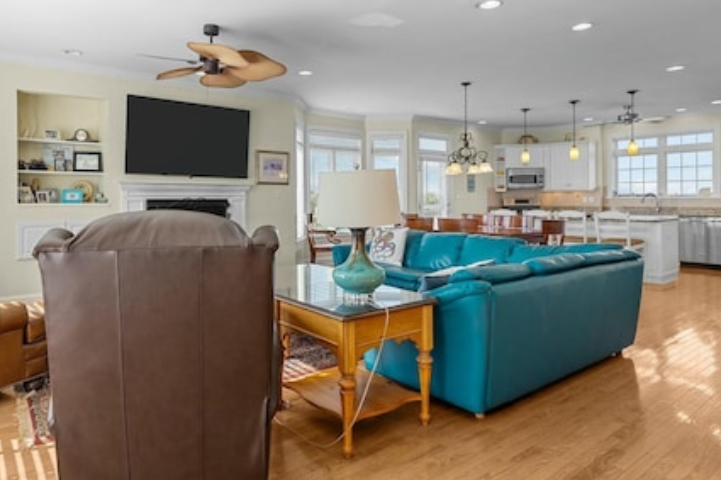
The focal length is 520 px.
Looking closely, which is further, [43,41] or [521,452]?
[43,41]

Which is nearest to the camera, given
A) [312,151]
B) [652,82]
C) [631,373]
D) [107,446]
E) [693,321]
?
[107,446]

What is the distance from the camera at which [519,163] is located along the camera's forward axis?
11097 millimetres

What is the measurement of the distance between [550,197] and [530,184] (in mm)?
656

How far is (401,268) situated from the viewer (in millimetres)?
5649

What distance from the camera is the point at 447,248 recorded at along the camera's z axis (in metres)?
5.58

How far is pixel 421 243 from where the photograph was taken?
585 centimetres

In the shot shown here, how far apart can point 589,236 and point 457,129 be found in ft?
10.6

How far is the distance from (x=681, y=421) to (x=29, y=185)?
5.94 m

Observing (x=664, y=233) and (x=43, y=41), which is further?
(x=664, y=233)

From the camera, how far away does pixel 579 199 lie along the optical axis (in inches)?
428

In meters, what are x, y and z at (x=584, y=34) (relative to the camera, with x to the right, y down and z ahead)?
(1.98, -1.85, 4.74)

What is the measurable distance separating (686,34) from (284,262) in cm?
502

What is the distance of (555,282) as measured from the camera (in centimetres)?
327

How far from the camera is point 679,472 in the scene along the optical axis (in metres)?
2.49

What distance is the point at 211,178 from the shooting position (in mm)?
6312

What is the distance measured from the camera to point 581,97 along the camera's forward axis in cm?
767

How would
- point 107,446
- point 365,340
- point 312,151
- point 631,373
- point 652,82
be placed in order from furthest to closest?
point 312,151 → point 652,82 → point 631,373 → point 365,340 → point 107,446

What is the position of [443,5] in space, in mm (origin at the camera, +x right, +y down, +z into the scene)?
(621, -1784, 3890)

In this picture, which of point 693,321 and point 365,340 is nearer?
point 365,340

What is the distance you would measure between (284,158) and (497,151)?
5778mm

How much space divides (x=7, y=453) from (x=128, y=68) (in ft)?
14.2

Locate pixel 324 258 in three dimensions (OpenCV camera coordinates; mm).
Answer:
(-533, 246, 7444)
